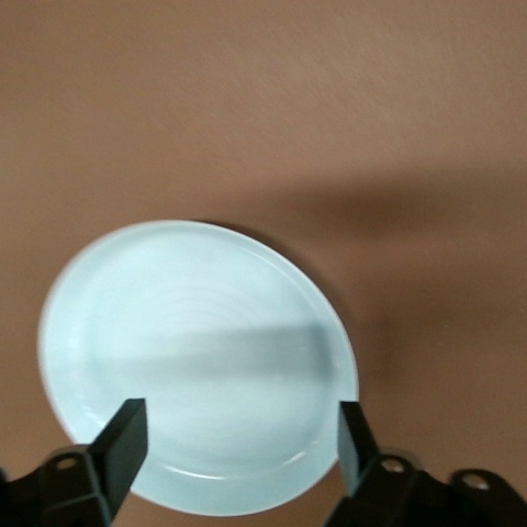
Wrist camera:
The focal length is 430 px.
Tool tip up/down in camera frame to the light blue plate seen at column 184, row 315: up
required lateral move for the light blue plate seen at column 184, row 315: left
fingertip plane to the light blue plate seen at column 184, row 315: 89 millimeters
